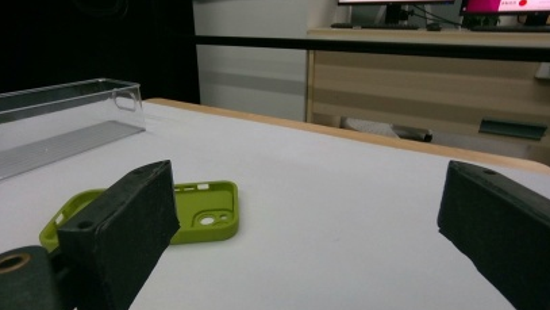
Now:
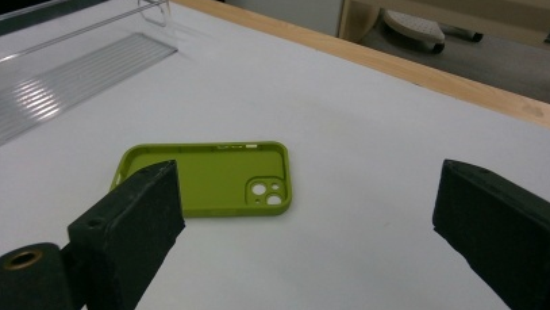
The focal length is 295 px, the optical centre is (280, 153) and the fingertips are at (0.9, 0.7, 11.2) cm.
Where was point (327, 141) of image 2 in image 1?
[278, 182]
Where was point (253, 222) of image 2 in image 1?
[198, 247]
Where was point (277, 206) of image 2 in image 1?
[226, 225]
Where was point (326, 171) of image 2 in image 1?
[276, 203]
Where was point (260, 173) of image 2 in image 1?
[209, 207]
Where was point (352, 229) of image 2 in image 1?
[302, 246]
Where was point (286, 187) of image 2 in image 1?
[234, 215]
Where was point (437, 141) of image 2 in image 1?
[396, 180]
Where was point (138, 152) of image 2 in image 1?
[88, 197]
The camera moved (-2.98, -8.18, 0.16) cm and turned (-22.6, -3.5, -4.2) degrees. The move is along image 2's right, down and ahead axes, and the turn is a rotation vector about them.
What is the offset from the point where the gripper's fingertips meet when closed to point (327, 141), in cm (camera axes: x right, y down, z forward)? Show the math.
Match in image 1: (278, 182)
Lens distortion: small
With the camera's turn undone = (278, 182) rotated by (22.6, 3.5, 4.2) degrees = (299, 63)
Disparity in y = 63 - 141 = -78 px
Pixels from centre = 63 - 153 = -90 px
Depth = (focal length · move down - pixels from centre · move ahead) / disparity = (295 · (-8.18) - (-90) · 0.16) / (-78) = (-2413.1 - (-14.4)) / (-78) = -2398.7 / (-78) = 30.8 cm
Right of the camera = (x - centre x) · depth / focal length = (327 - 280) · 30.8 / 295 = 4.9 cm
Down from the camera = (y - centre y) · depth / focal length = (141 - 153) · 30.8 / 295 = -1.3 cm
Offset = (right, down, depth) - fingertips = (4.9, -1.3, 30.8) - (0.9, 0.7, 11.2) = (4.0, -2.0, 19.6) cm
Between the fingers? no
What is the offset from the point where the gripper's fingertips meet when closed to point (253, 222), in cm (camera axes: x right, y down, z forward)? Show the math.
Match in image 1: (198, 247)
Lens distortion: small
With the camera's turn undone = (198, 247) rotated by (22.6, 3.5, 4.2) degrees = (218, 122)
Disparity in y = 122 - 222 = -100 px
Pixels from centre = 122 - 153 = -31 px
Depth = (focal length · move down - pixels from centre · move ahead) / disparity = (295 · (-8.18) - (-31) · 0.16) / (-100) = (-2413.1 - (-4.96)) / (-100) = -2408.14 / (-100) = 24.1 cm
Right of the camera = (x - centre x) · depth / focal length = (253 - 280) · 24.1 / 295 = -2.2 cm
Down from the camera = (y - centre y) · depth / focal length = (222 - 153) · 24.1 / 295 = 5.6 cm
Offset = (right, down, depth) - fingertips = (-2.2, 5.6, 24.1) - (0.9, 0.7, 11.2) = (-3.1, 4.9, 12.9) cm
Between the fingers? no
